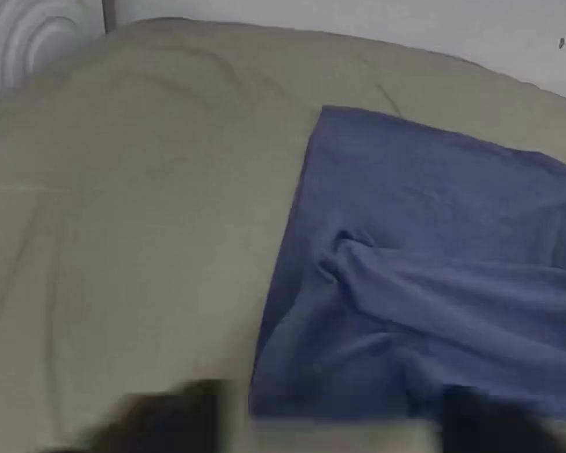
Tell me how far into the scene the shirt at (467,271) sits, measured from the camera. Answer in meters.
0.212 m.
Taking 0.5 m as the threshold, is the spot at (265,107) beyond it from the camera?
No.
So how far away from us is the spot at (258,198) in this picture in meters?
0.275 m.
